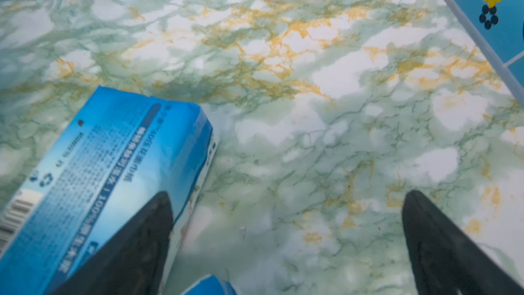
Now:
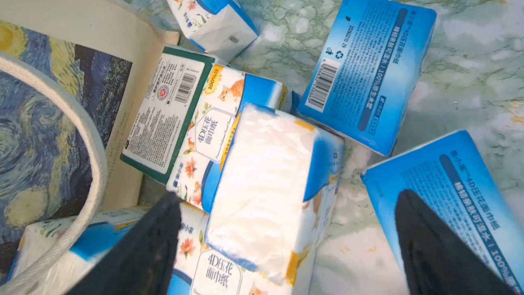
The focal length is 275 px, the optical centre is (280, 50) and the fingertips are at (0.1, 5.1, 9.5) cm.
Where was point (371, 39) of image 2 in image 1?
[102, 149]
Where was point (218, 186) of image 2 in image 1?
out of view
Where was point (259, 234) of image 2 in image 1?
out of view
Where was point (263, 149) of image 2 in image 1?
out of view
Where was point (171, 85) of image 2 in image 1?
out of view
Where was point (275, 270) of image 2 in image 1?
out of view
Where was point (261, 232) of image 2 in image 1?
out of view
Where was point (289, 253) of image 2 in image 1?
out of view
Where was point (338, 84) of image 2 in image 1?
[23, 235]
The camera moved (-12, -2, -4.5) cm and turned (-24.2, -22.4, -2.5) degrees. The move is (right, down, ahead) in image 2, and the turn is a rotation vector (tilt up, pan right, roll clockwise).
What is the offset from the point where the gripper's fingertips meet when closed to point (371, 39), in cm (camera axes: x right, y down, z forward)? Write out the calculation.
Match in image 1: (102, 149)
Lens distortion: small
Corrected for the turn = (102, 149) rotated by (24.2, 22.4, 2.5) degrees = (234, 18)
Shift in x = 234 − 371 = -137 px
Pixels from centre = 234 − 280 = -46 px
Depth = (focal length × move right − pixels from centre × move ahead) / shift = (275 × (-12) − (-46) × (-4.5)) / (-137) = (-3300 − 207) / (-137) = -3507 / (-137) = 25.6 cm
Right of the camera = (x − centre x) × depth / focal length = (371 − 280) × 25.6 / 275 = 8.5 cm
Down from the camera = (y − centre y) × depth / focal length = (39 − 50) × 25.6 / 275 = -1.0 cm
From the fingertips = (right, down, depth) − fingertips = (8.5, -1.0, 25.6) − (0.1, 5.1, 9.5) = (8.4, -6.1, 16.1) cm
Between the fingers? no
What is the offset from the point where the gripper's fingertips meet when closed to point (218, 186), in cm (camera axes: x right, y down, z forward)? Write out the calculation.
Match in image 1: out of view, so can't triangulate
Depth by eye ≈ 19.5 cm
Right of the camera ≈ -4.5 cm
Down from the camera ≈ 9.1 cm
From the fingertips = (right, down, depth) − fingertips = (-4.5, 9.1, 19.5) − (0.1, 5.1, 9.5) = (-4.6, 4.0, 10.0) cm
Between the fingers? no
